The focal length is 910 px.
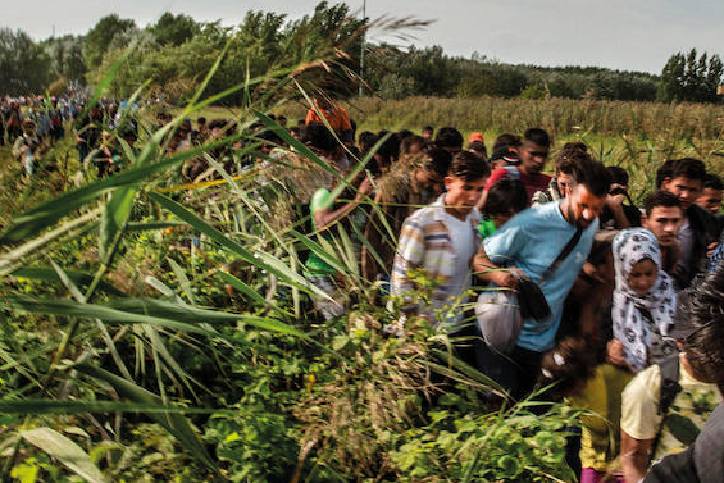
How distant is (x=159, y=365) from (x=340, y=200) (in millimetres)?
899

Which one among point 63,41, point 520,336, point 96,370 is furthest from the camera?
point 520,336

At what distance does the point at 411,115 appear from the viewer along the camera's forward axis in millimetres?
14954

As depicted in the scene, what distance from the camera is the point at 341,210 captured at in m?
2.61

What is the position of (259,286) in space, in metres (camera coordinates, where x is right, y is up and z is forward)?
(-0.29, -0.12, 2.75)

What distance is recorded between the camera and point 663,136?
38.4ft

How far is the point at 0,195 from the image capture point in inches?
86.2

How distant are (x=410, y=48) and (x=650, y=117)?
12.0 meters

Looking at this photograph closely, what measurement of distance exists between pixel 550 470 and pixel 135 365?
4.07 feet

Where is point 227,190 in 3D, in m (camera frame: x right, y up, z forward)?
(-0.38, 0.16, 2.71)

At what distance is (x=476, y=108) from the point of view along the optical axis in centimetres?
2807

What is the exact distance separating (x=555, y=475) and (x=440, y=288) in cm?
81

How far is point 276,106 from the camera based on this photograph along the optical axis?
7.72 feet

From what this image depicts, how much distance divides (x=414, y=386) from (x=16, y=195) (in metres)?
1.15

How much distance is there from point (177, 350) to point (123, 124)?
2.25ft

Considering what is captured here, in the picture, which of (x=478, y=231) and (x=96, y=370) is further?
(x=478, y=231)

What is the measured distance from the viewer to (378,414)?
2439 mm

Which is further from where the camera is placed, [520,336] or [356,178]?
[520,336]

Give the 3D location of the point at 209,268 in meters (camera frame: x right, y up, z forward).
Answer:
(-0.41, -0.07, 2.56)

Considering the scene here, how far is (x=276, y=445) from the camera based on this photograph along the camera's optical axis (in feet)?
8.21

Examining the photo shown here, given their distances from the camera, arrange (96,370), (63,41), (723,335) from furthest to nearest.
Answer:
(63,41), (96,370), (723,335)

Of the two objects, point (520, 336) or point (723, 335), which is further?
point (520, 336)

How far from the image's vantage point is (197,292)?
254 cm
